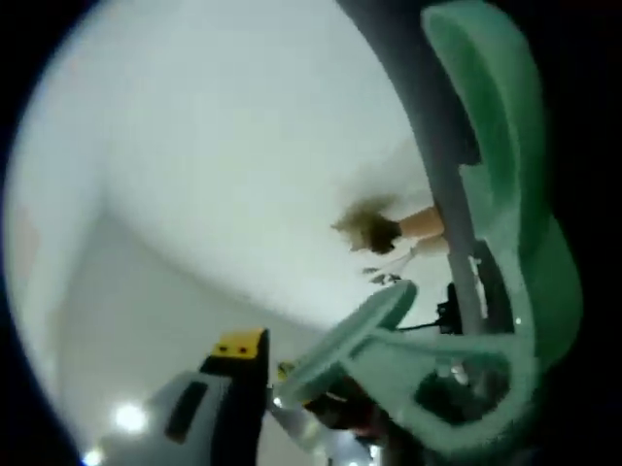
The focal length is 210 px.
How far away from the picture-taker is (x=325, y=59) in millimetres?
334

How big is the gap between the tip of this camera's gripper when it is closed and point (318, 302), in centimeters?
146.5

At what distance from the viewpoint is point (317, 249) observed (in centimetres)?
93.8

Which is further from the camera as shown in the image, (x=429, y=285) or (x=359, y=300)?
(x=359, y=300)

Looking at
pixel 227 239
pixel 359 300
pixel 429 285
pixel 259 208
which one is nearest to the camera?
pixel 259 208

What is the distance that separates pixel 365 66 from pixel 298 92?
0.174 metres

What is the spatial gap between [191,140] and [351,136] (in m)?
0.493

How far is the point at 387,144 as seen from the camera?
506 millimetres

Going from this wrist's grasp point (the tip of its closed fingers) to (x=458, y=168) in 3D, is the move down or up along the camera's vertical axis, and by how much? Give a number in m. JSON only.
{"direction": "up", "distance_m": 0.134}

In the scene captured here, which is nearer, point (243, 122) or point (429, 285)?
point (243, 122)

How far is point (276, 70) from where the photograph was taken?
35.8 centimetres

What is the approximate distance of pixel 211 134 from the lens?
0.499m

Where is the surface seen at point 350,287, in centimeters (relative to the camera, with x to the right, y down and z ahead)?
(19.9, 34.1, 126.0)

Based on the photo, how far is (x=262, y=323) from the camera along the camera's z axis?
73.34 inches

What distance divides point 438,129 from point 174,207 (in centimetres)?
100.1

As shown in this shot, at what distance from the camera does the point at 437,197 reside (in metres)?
0.498

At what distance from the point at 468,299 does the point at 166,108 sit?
0.954m

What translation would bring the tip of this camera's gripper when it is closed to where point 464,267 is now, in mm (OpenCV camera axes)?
(299, 16, 226)

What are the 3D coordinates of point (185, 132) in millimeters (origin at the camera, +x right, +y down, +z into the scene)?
(-421, -321, 482)

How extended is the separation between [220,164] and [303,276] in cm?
77.5

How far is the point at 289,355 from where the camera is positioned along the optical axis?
6.510ft

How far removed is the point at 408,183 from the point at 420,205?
123 mm

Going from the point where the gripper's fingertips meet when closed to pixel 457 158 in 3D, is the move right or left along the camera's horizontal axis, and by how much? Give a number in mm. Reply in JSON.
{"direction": "right", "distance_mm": 145}

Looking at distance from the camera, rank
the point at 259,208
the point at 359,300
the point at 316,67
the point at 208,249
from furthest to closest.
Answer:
the point at 359,300, the point at 208,249, the point at 259,208, the point at 316,67

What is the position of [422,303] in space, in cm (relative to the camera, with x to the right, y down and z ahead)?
(87.5, 58.7, 150.9)

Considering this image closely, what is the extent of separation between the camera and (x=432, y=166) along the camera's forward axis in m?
0.384

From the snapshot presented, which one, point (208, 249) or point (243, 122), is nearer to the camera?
point (243, 122)
